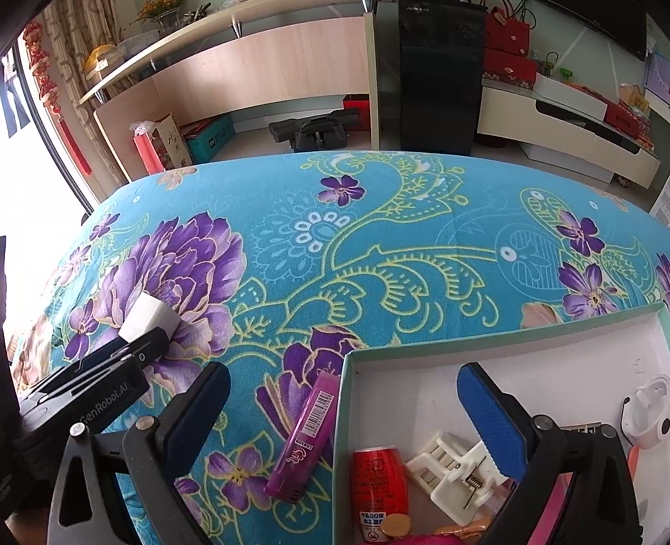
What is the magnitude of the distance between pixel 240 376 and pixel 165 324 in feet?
0.247

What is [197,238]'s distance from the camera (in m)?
0.245

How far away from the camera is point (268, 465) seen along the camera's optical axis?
125 mm

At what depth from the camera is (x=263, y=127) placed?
1.466 metres

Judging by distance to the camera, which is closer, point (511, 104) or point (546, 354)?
point (546, 354)

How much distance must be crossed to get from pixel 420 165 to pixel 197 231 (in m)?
0.238

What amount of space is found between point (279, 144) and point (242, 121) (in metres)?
0.433

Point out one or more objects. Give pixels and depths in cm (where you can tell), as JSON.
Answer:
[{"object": "wooden desk", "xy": [263, 73], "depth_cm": 103.1}, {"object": "red can", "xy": [379, 489], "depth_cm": 9.5}, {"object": "black cabinet", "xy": [437, 69], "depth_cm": 78.5}, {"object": "white holder", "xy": [647, 413]}, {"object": "purple pack", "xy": [305, 440], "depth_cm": 12.5}, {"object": "white box", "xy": [566, 337], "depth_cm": 13.0}]

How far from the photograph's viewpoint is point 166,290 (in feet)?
0.697

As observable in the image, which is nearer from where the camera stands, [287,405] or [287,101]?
[287,405]

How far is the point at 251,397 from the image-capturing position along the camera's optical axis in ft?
0.497

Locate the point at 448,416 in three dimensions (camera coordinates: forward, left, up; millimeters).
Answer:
(129, -64, -80)

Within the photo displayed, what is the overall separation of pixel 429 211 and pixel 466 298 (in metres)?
0.085

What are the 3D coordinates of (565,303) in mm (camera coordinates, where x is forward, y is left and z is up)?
(156, -179, -21)

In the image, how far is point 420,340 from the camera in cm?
16.2

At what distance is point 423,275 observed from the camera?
0.187 m

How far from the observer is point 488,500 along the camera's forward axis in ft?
0.221

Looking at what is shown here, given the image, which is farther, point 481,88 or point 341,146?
point 341,146
